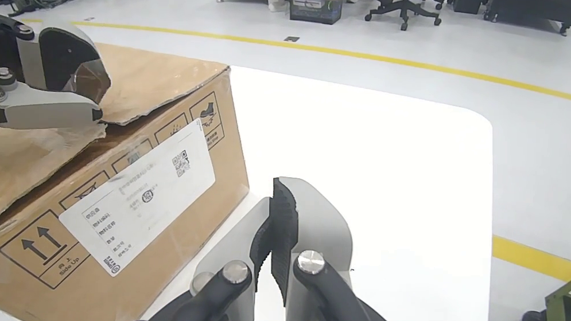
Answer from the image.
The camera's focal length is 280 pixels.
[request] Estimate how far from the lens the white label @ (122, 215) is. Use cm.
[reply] Roughly 20.6 cm.
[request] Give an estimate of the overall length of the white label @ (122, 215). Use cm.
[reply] Roughly 12.8 cm.
